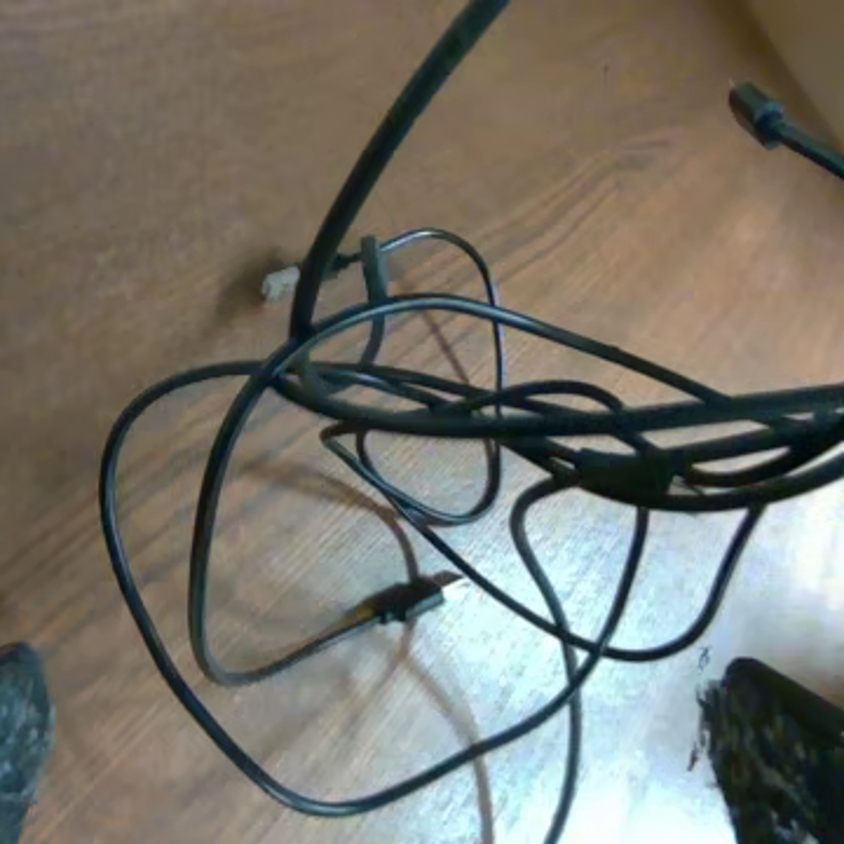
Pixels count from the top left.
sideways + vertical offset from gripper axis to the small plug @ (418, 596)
Right 0.8cm; down 9.6cm.
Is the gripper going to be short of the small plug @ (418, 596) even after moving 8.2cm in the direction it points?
Yes.
